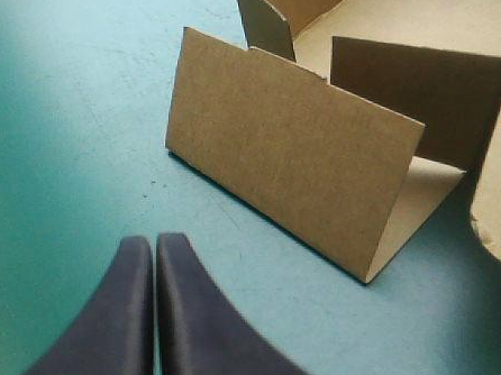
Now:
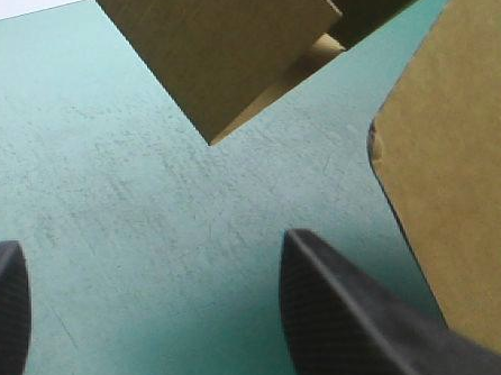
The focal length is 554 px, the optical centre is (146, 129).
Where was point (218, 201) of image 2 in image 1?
hidden
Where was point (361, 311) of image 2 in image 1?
on the gripper
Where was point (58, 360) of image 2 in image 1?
[225, 242]
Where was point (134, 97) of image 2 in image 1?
out of view
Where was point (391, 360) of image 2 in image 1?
on the gripper
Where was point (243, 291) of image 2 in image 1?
hidden
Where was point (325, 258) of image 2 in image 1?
on the gripper
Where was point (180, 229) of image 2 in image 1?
hidden
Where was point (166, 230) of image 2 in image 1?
hidden
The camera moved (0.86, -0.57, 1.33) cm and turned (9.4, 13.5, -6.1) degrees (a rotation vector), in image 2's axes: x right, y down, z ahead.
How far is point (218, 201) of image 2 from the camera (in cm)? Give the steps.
Match in image 1: hidden, so can't triangulate
Estimated depth: about 45.1 cm
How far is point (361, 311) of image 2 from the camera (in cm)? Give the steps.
Match in image 1: it moves with the camera, so can't triangulate
Estimated depth: about 8.3 cm
